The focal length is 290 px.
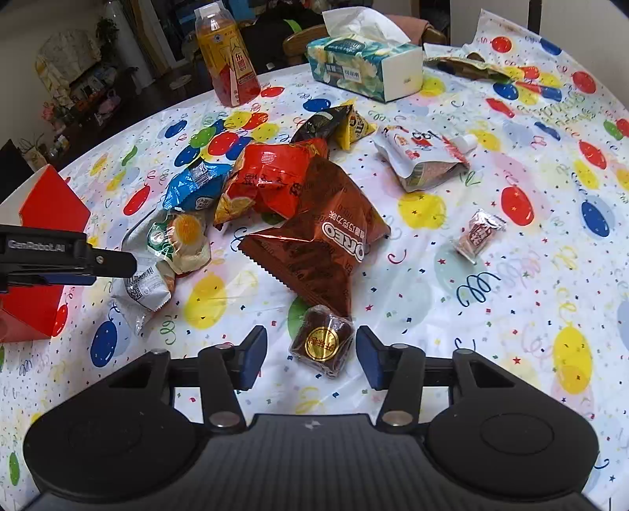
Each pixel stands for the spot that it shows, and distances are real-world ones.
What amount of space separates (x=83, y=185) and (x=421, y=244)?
1.834 ft

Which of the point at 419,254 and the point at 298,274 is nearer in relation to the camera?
the point at 298,274

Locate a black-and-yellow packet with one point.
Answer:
(334, 122)

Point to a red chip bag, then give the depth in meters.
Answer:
(271, 177), 0.219 meters

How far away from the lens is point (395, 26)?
0.286 m

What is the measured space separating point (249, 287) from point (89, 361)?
0.594 feet

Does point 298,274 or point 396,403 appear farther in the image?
point 298,274

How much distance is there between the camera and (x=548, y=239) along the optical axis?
19.0cm

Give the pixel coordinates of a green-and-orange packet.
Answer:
(181, 239)

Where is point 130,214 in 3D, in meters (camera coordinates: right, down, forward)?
(-0.224, -0.060, 0.314)

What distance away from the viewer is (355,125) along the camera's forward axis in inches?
11.31

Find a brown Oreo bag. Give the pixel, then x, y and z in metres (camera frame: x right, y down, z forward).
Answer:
(322, 243), at (0.006, -0.010, 0.164)

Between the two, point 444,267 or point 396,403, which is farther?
point 444,267

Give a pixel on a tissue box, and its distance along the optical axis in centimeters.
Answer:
(365, 63), 30.7 centimeters

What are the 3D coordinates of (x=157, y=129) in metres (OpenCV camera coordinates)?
(-0.279, -0.241, 0.444)

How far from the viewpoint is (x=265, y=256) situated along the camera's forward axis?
166 millimetres

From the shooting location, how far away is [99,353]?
8.39 inches

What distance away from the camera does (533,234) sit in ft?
0.643

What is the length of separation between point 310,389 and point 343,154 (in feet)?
0.745

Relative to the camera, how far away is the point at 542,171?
226 mm

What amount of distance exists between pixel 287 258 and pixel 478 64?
44.6 centimetres

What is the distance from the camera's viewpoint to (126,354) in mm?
208

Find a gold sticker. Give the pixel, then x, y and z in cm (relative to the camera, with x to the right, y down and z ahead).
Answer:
[322,341], at (0.6, 4.5, 16.2)
